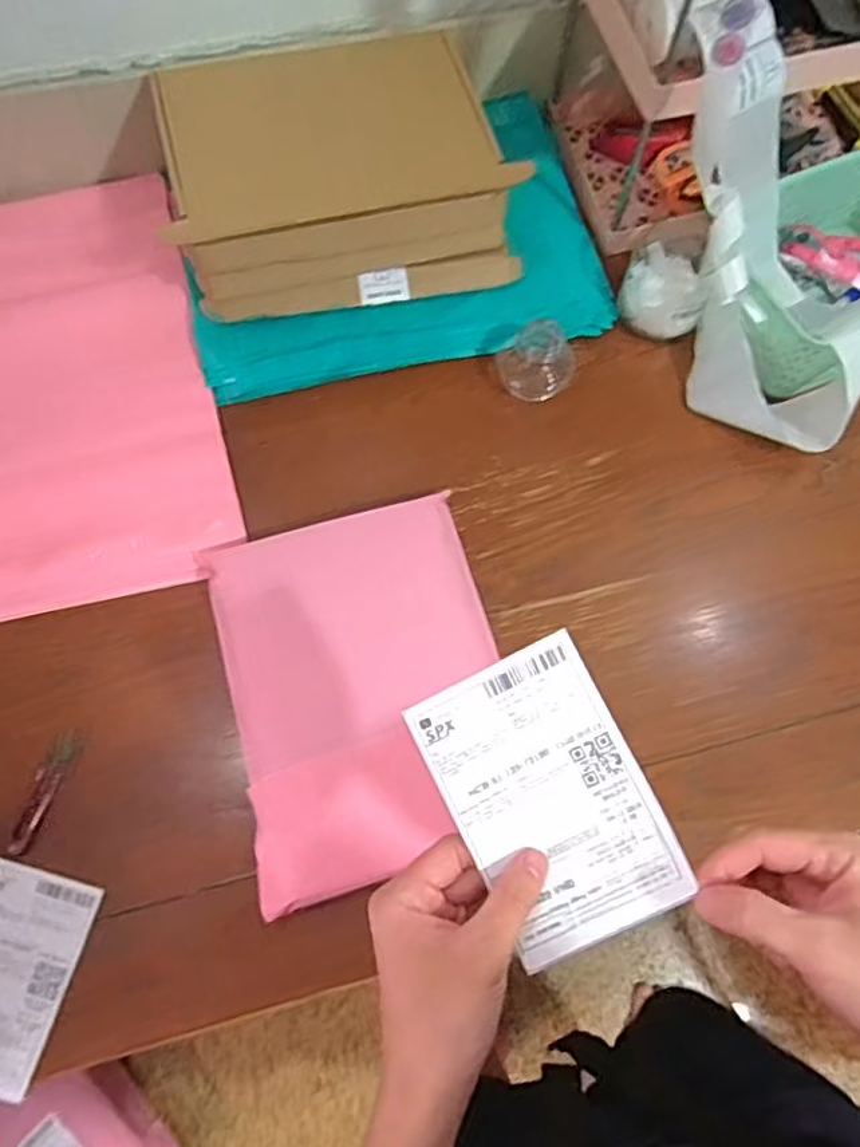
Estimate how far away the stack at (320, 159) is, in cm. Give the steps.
Edges: (174, 216), (534, 168)
Physical size ~ 37.9 cm
Apparent size = sqrt((534 - 174)**2 + (216 - 168)**2) = 363 px
Focal length ~ 760 px
Distance = focal length * physical size / apparent size = 760 * 37.9 / 363 = 79.3 cm
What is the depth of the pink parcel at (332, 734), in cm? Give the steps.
Edges: (332, 518), (392, 876)
Physical size ~ 31.1 cm
Apparent size = sqrt((392 - 332)**2 + (876 - 518)**2) = 363 px
Distance = focal length * physical size / apparent size = 760 * 31.1 / 363 = 65.1 cm
